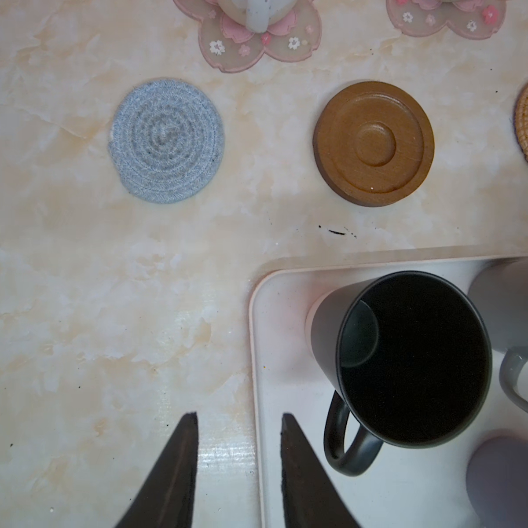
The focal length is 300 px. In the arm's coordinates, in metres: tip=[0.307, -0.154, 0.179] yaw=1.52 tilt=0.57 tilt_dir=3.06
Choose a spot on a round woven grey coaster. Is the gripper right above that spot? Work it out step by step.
Round woven grey coaster: at (166, 141)
Where the gripper would land: (231, 342)
Offset right in the picture ≈ -0.059 m
Offset up in the picture ≈ 0.169 m
Picture right, in the arm's axes = (cos(yaw), sin(yaw)) = (cos(1.52), sin(1.52)) = (0.051, 0.999)
Picture up, in the arm's axes = (-sin(yaw), cos(yaw)) = (-0.999, 0.051)
Move = offset right × picture right + offset up × picture up = -0.059 × (0.051, 0.999) + 0.169 × (-0.999, 0.051) = (-0.172, -0.050) m
Target = tip + move = (0.307, -0.154) + (-0.172, -0.050) = (0.135, -0.204) m
Length of the move = √((-0.172)² + (-0.050)²) = 0.179 m
Lined up (within 0.02 m)? 0.179 ≥ 0.02, so no
